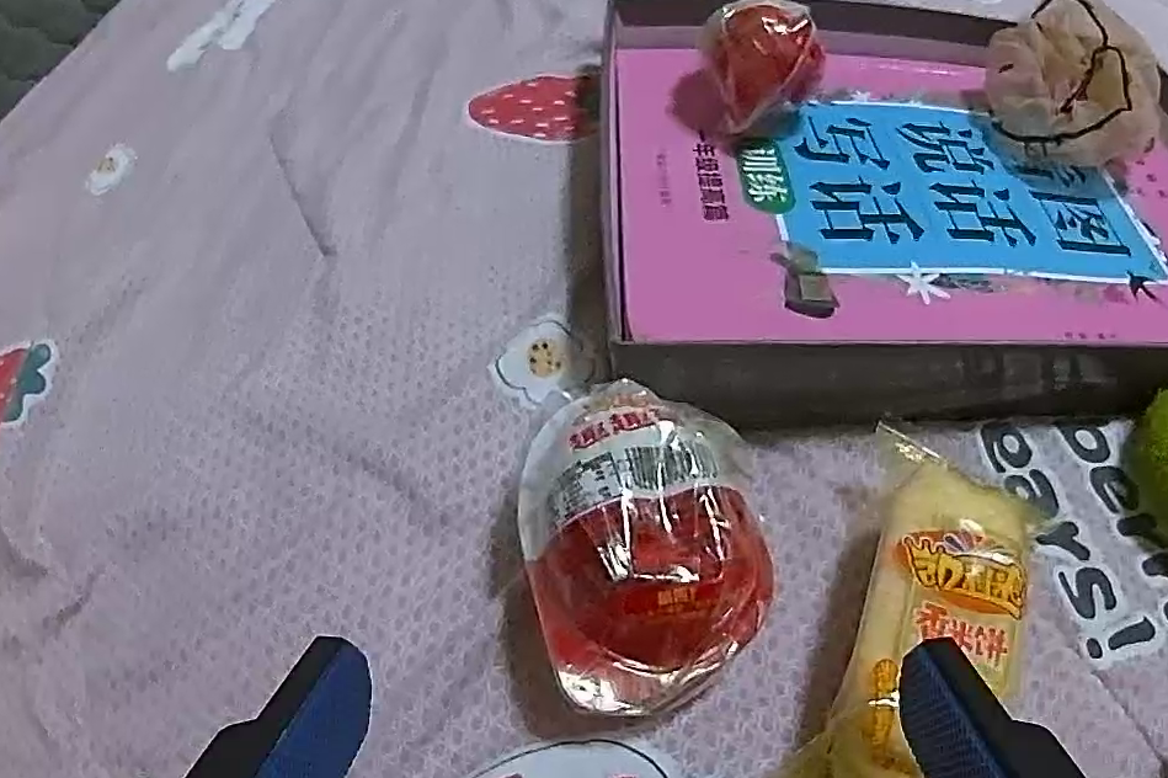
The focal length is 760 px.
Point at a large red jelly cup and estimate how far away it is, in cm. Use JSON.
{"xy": [640, 568], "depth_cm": 14.5}
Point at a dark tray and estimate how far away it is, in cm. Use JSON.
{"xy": [972, 374], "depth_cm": 20.8}
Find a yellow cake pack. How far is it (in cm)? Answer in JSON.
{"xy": [937, 618], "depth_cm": 15.4}
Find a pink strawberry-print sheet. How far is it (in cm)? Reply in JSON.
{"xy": [223, 284], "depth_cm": 24.5}
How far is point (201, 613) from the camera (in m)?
0.17
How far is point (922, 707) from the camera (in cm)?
10.5
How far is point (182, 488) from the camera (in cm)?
19.4
